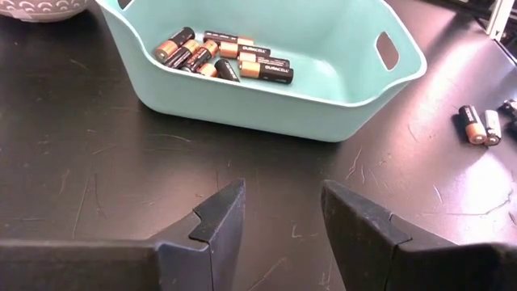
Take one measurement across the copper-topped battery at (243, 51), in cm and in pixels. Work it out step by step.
Physical span ≈ 5.1 cm
Opposite edges: (220, 49), (269, 55)
Span in the image = √((269 - 220)² + (55 - 49)²) = 49 px
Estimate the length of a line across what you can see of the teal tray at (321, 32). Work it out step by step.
Physical span ≈ 21.1 cm
Opposite edges: (127, 70), (425, 70)
Span in the image = 425 - 127 = 298 px
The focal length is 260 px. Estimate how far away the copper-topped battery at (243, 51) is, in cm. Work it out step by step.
Depth = focal length × physical span / span in the image = 260 × 5.1 / 49 = 27.1 cm
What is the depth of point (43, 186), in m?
0.17
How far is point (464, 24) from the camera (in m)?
0.51
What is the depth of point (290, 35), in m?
0.29
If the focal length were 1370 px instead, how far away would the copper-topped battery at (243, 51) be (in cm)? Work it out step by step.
Depth = focal length × physical span / span in the image = 1370 × 5.1 / 49 = 142.6 cm
